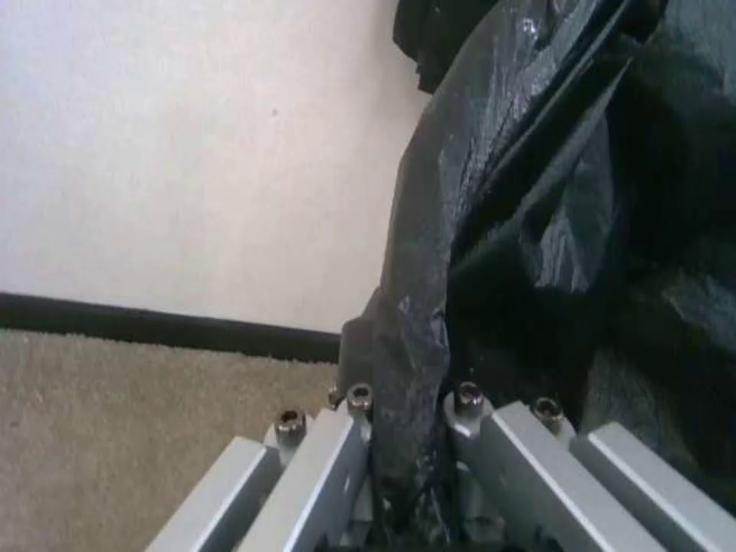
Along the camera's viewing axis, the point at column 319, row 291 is 56cm out.
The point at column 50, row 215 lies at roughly 43cm from the camera.
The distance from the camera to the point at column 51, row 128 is 37cm.
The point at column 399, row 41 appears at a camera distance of 34cm.
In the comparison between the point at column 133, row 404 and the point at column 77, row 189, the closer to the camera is the point at column 77, row 189.
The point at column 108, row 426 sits 50cm from the camera.
